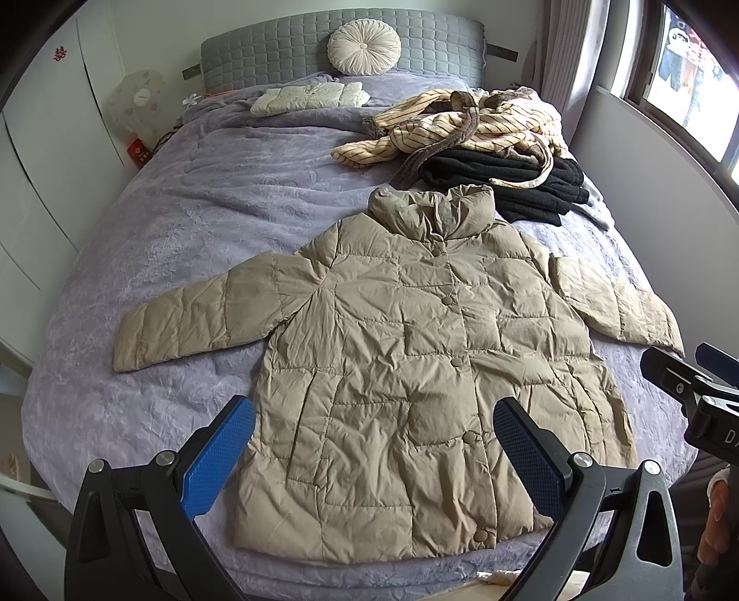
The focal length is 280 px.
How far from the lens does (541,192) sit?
0.556 metres

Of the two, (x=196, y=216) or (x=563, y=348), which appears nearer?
(x=563, y=348)

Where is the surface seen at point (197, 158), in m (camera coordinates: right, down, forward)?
(-0.684, -0.615, 0.839)

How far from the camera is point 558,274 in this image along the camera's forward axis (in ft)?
1.453

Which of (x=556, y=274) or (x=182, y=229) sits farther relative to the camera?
(x=182, y=229)

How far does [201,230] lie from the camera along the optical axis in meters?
0.583

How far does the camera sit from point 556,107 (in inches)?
38.76

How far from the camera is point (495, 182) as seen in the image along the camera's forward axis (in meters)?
0.555

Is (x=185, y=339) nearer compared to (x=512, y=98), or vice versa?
(x=185, y=339)

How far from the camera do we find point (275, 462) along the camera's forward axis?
309mm

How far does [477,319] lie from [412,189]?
374mm

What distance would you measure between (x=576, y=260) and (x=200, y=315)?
724 mm

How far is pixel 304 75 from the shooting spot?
1.125m

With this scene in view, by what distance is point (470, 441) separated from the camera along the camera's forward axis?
30.5 centimetres

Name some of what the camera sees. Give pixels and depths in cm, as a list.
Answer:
- striped cream robe (467, 124): 51.6 cm
- beige quilted puffer jacket (407, 361): 37.2 cm
- folded white garment (309, 96): 86.8 cm

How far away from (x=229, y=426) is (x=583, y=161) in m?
1.778

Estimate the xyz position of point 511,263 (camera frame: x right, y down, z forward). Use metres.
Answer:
(0.248, -0.094, 0.463)

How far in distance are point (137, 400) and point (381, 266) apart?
49.7 cm
